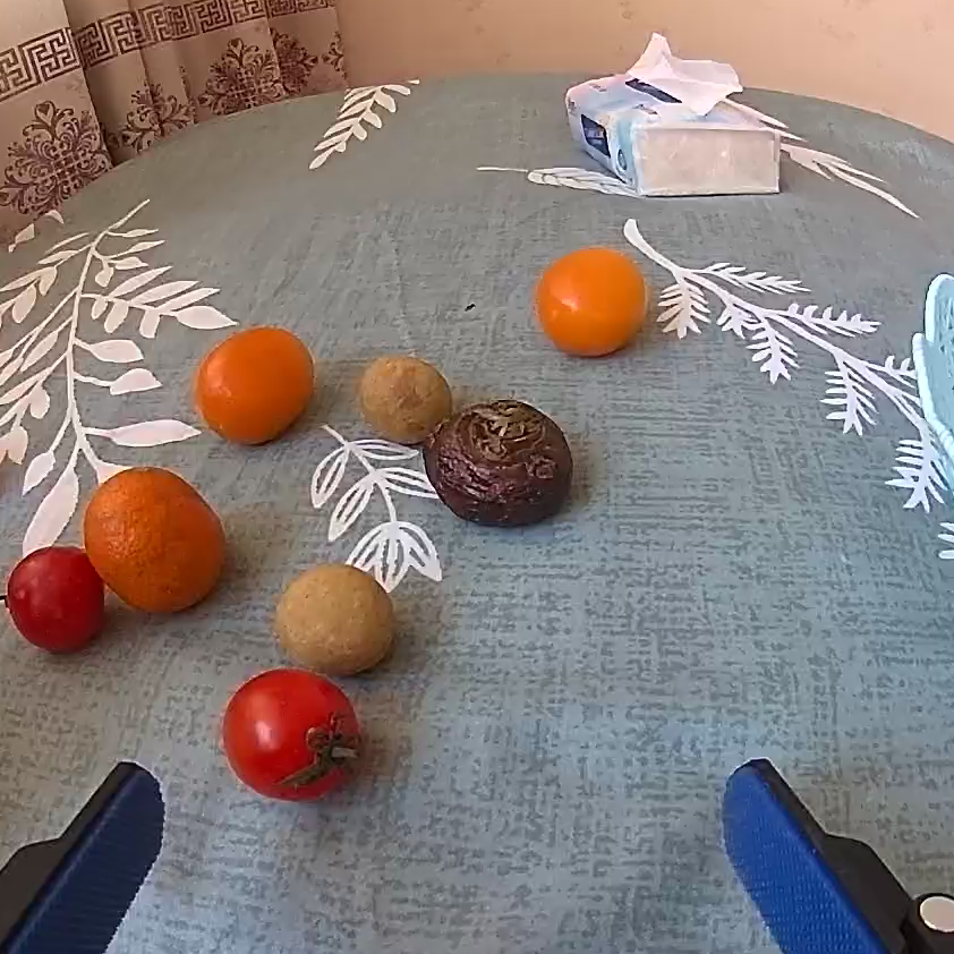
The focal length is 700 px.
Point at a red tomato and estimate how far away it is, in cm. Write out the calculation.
Position in the image: (289, 724)
Endpoints: (291, 669), (291, 799)
Span in pixels = 799 - 669 = 130 px
Real span: about 2.5 cm
Depth = focal length * real span / span in pixels = 700 * 2.5 / 130 = 13.5 cm
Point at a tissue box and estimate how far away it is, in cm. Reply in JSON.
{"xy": [655, 142], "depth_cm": 30.2}
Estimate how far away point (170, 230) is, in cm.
38.4
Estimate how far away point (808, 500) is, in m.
0.175
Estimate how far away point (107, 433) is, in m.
0.243
